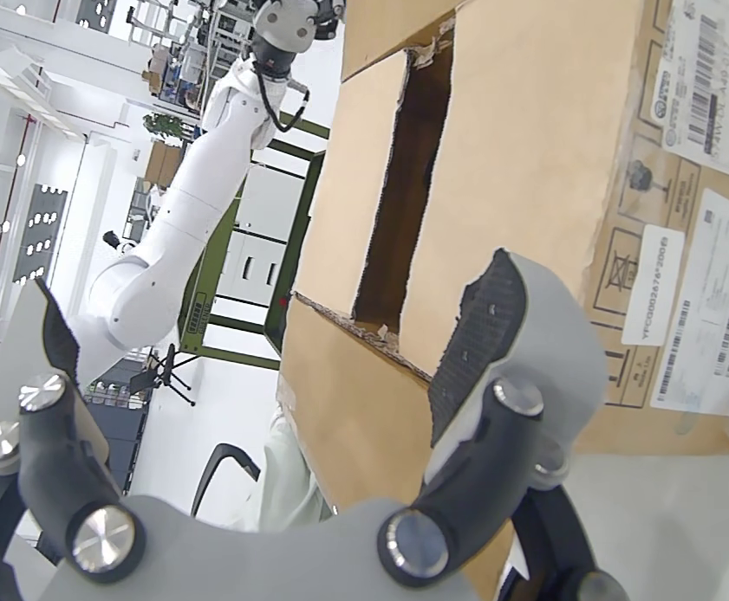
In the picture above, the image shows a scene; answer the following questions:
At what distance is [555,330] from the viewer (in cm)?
8.8

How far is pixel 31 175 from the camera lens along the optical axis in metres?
5.474

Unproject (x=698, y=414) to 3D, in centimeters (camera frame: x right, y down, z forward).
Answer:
(15.8, 5.4, 22.6)

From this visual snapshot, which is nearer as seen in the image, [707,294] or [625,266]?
[625,266]

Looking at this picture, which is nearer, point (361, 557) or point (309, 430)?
point (361, 557)

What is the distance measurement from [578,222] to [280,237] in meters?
1.915

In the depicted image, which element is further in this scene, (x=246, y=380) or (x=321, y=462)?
(x=246, y=380)

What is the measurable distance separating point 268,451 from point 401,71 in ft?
2.347

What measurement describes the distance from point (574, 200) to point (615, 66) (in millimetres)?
55

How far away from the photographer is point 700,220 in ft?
0.653

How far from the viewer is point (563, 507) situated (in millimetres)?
88

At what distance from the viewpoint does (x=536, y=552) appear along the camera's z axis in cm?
8.5

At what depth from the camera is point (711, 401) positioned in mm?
228

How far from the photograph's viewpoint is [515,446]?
0.074 meters

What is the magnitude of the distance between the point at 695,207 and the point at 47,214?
25.058 ft

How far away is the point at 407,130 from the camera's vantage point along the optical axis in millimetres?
336

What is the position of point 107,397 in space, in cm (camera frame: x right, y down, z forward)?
(-319.5, 125.3, 474.8)
